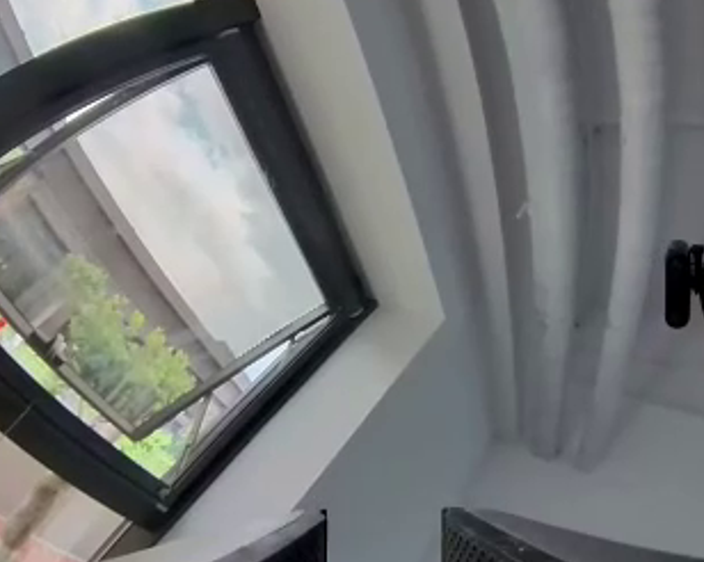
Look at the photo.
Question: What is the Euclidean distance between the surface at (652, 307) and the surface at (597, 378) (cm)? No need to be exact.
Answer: about 146 centimeters

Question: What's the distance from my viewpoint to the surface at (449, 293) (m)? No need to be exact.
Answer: about 0.94 meters

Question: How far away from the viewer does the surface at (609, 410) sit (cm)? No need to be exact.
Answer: about 96 centimeters

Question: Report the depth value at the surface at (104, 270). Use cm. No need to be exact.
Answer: about 81 centimeters

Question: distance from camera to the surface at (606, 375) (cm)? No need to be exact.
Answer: about 90 centimeters

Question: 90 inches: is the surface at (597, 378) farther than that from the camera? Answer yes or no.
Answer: no

